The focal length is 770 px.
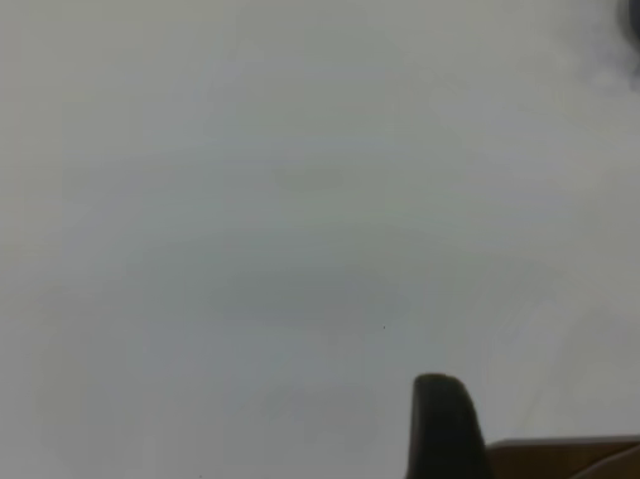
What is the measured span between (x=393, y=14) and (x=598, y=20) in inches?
6.04

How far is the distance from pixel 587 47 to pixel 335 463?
1.165 ft

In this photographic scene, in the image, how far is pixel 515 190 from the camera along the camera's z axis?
528 millimetres

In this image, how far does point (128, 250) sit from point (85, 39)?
18.2cm

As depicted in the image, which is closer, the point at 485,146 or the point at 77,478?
the point at 77,478

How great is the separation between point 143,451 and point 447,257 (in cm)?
22.6

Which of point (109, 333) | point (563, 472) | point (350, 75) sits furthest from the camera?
point (563, 472)

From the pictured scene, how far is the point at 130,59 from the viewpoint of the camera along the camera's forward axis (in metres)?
0.580

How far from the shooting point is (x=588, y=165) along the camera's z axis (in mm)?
536

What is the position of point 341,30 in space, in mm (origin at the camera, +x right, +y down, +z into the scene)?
(16, -158, 589)

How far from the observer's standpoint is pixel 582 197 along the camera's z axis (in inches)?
20.68

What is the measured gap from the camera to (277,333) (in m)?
0.487

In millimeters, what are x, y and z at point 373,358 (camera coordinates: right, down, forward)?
(33, 74, 480)

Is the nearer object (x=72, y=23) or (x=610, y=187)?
(x=610, y=187)

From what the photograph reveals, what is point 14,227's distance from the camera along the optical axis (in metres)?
0.522

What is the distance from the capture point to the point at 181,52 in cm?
58.2

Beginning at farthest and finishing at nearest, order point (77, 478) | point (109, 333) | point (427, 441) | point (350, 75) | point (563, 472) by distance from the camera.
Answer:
point (563, 472) > point (350, 75) > point (109, 333) > point (77, 478) > point (427, 441)

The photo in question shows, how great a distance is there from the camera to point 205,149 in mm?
546

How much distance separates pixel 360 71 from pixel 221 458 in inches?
11.54

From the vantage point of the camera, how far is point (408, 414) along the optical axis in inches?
4.30

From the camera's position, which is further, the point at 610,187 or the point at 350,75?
the point at 350,75

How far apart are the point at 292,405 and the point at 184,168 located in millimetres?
184

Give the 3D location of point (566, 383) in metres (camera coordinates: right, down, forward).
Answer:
(0.149, 0.088, 0.472)
